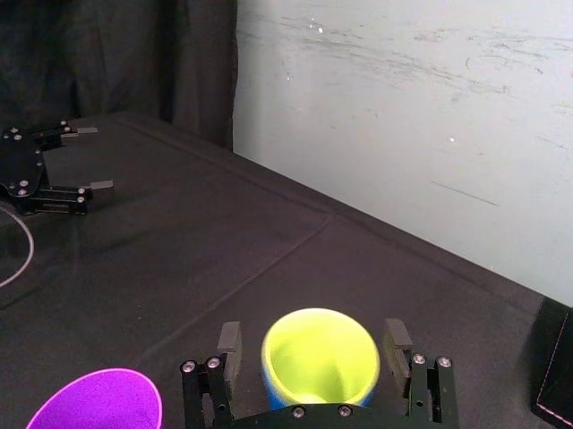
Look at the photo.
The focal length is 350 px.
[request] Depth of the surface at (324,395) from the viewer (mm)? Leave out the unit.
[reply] 243
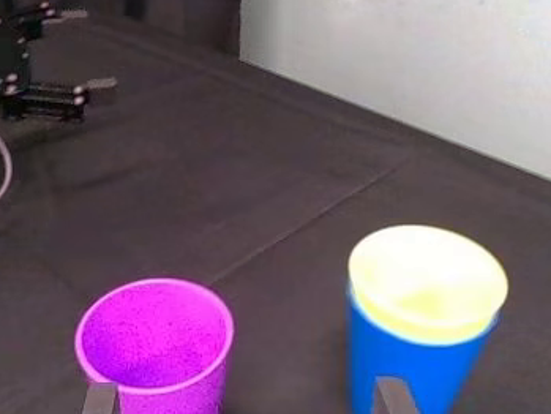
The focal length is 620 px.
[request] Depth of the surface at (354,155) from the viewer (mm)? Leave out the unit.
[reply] 545
